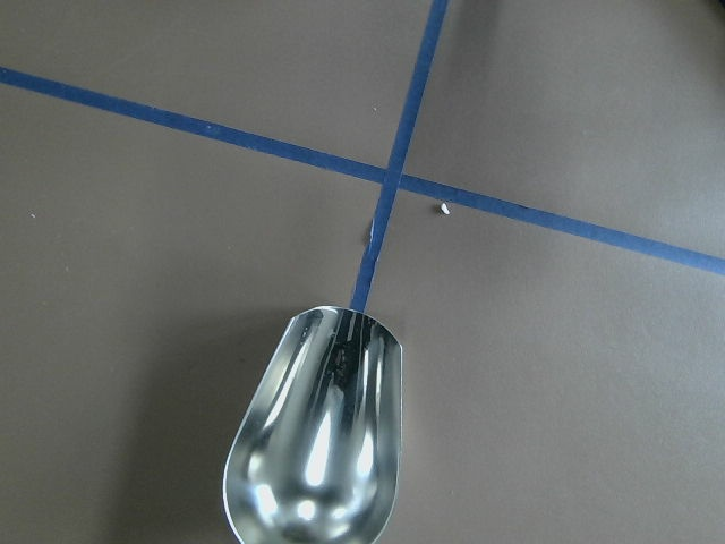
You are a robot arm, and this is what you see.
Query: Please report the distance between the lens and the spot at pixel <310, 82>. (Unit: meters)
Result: Roughly 0.340 meters.
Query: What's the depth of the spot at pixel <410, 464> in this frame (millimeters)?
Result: Somewhere near 333 millimeters.
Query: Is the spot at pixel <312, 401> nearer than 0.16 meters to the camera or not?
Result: No.
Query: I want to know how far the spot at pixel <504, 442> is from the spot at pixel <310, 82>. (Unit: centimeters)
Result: approx 26.3 centimeters
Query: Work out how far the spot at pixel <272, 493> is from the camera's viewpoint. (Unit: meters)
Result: The spot at pixel <272, 493> sits about 0.301 meters away.
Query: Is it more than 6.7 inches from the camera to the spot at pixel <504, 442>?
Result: Yes.
